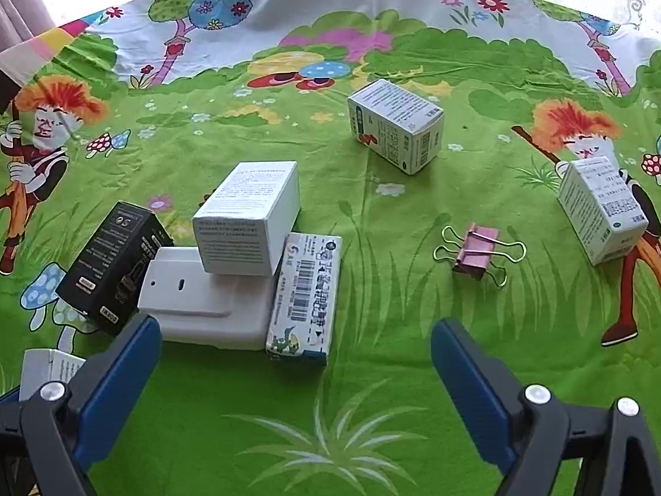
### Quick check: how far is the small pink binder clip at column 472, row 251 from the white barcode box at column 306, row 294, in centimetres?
10.0

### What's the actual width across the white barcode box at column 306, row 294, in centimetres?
3.2

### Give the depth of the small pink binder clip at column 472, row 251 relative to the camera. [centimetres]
19.4

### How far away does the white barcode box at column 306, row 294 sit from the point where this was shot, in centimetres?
19.0

